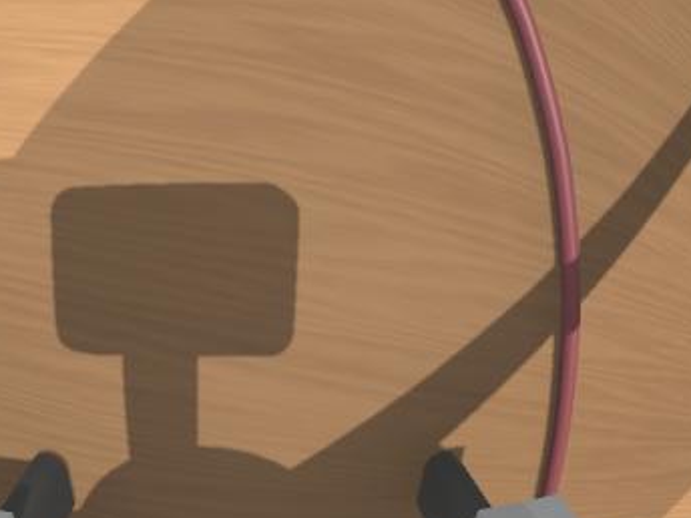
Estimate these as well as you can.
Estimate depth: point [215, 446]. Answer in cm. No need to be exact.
It's 10 cm away.
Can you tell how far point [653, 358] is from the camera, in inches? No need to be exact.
It's about 5 in away.
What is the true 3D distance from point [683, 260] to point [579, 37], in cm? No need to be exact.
~7 cm
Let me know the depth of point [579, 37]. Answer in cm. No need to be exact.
Depth: 10 cm.
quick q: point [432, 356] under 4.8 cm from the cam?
No
